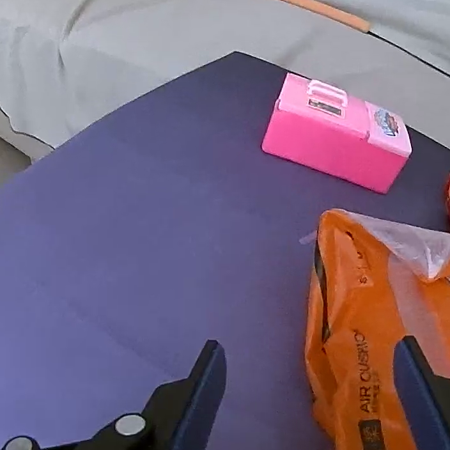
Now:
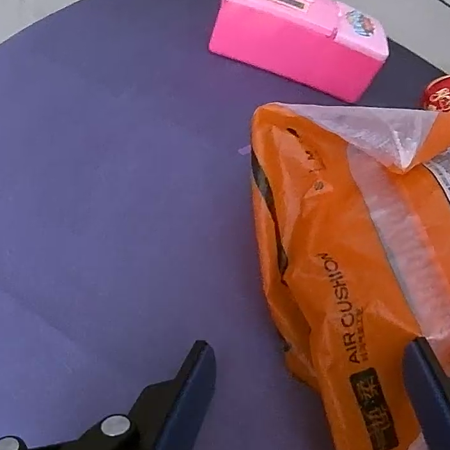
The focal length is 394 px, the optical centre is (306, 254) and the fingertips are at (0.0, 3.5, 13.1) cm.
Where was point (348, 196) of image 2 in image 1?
[383, 291]
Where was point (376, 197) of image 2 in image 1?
[406, 295]
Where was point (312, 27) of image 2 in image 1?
[349, 131]
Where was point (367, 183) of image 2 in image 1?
[400, 284]
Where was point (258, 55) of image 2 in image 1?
[303, 154]
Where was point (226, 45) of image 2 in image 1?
[277, 145]
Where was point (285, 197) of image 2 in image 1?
[336, 285]
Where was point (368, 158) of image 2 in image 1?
[404, 266]
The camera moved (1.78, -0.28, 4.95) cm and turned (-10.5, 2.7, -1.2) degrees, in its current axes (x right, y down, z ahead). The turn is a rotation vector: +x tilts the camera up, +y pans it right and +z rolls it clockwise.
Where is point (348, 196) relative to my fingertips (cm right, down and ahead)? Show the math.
Match in image 1: (383, 291)
Lens distortion: too large to triangulate
Depth ≈ 12.5 cm
Right of the camera = (x - centre x) × depth / focal length = (348 - 306) × 12.5 / 394 = 1.3 cm
Down from the camera = (y - centre y) × depth / focal length = (196 - 254) × 12.5 / 394 = -1.8 cm
Offset = (right, down, depth) - fingertips = (1.3, -1.8, 12.5) - (0.0, 3.5, 13.1) = (1.3, -5.3, -0.6) cm
Between the fingers? no
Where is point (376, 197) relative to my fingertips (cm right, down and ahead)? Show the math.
Match in image 1: (406, 295)
Lens distortion: too large to triangulate
Depth ≈ 12.7 cm
Right of the camera = (x - centre x) × depth / focal length = (376 - 306) × 12.7 / 394 = 2.3 cm
Down from the camera = (y - centre y) × depth / focal length = (197 - 254) × 12.7 / 394 = -1.8 cm
Offset = (right, down, depth) - fingertips = (2.3, -1.8, 12.7) - (0.0, 3.5, 13.1) = (2.3, -5.3, -0.4) cm
Between the fingers? no
